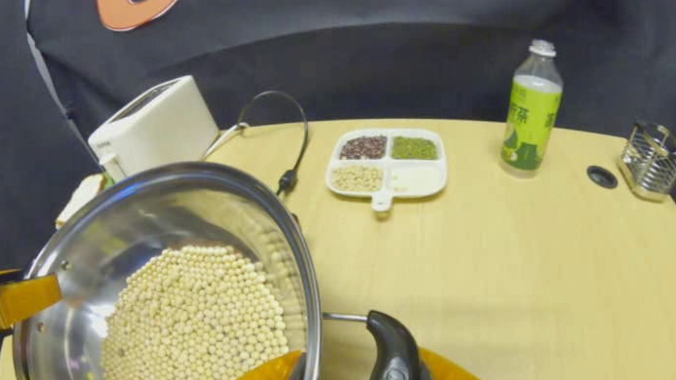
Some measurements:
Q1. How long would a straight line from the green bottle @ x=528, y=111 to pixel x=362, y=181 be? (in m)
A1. Roughly 0.243 m in a straight line.

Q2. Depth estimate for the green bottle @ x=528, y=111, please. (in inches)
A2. That's 12.8 in.

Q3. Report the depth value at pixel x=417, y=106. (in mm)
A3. It's roughly 632 mm from the lens.

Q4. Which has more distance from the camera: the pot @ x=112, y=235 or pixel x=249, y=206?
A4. The pot @ x=112, y=235.

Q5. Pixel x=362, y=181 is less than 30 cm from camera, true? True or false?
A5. false

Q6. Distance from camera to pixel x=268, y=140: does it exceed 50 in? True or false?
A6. false

